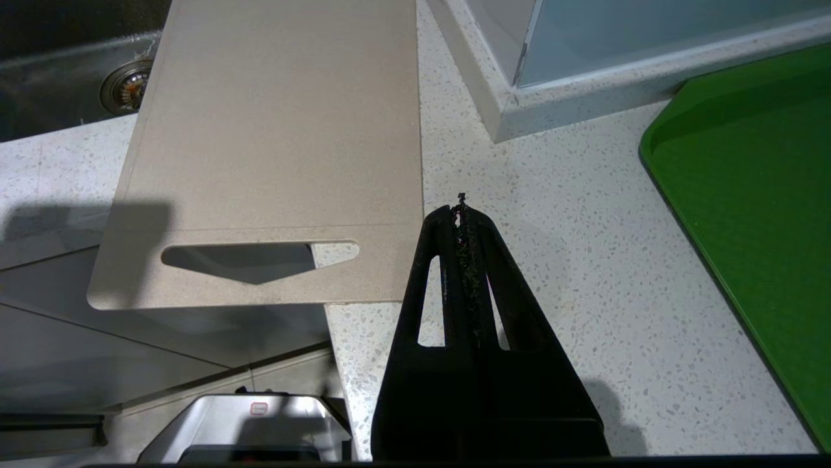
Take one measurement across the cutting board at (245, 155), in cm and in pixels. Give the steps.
True size ~ 25.1 cm
Opposite edges: (126, 155), (420, 155)
Size in pixels = 420 - 126 = 294 px
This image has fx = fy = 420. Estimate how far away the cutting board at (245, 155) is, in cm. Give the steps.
Depth = focal length * true size / size in pixels = 420 * 25.1 / 294 = 35.9 cm
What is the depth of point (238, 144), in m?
0.36
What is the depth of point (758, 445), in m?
0.25
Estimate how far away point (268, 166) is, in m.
0.35
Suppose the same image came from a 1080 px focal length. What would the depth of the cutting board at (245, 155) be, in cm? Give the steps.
Depth = focal length * true size / size in pixels = 1080 * 25.1 / 294 = 92.2 cm
